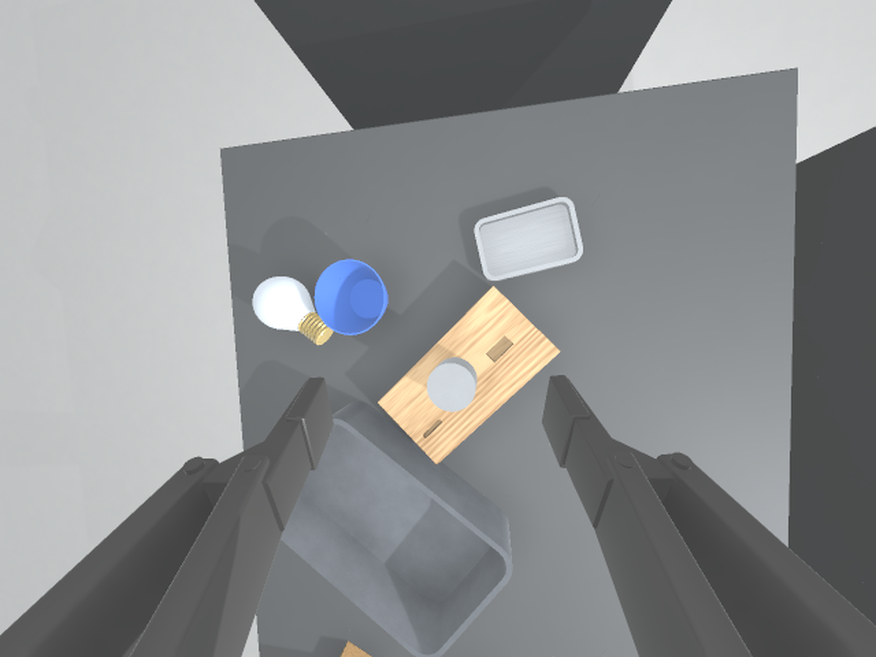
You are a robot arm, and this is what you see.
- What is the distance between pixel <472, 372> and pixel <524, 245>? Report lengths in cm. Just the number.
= 13.7
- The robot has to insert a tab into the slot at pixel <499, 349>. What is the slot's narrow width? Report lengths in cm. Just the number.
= 1.2
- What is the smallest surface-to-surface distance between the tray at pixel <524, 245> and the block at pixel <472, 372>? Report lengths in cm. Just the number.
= 0.6
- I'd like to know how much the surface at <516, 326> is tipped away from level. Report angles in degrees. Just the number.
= 0
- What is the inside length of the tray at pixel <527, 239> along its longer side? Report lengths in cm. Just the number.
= 8.6
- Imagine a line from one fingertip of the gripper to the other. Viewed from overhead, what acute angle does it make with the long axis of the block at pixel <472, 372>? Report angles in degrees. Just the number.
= 45
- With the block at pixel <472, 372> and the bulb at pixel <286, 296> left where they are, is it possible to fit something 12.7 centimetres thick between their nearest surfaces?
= No
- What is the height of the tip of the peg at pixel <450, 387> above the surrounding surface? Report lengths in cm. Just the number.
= 3.3
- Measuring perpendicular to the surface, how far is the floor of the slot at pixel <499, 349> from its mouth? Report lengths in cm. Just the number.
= 0.9
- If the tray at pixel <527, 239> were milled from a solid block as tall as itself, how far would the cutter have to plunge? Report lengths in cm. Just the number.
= 0.8
